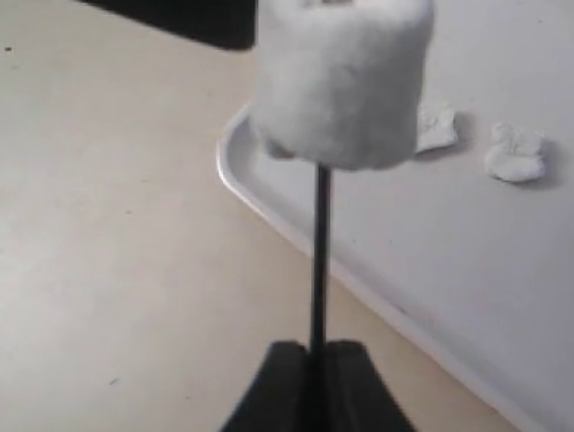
What is the true 3D distance from the spot at pixel (144, 53) to the spot at pixel (44, 216)? Answer in a sentence.
The direct distance between the spot at pixel (144, 53) and the spot at pixel (44, 216) works out to 4.4 inches.

Tell me: the spot at pixel (467, 80) or the spot at pixel (144, 53), which is nearer the camera? Answer in a sentence.
Between the spot at pixel (467, 80) and the spot at pixel (144, 53), the one that comes first in depth is the spot at pixel (467, 80).

What's the range from the camera to the spot at pixel (44, 216)? Answer in a sentence.
The image puts the spot at pixel (44, 216) at a depth of 15.8 inches.

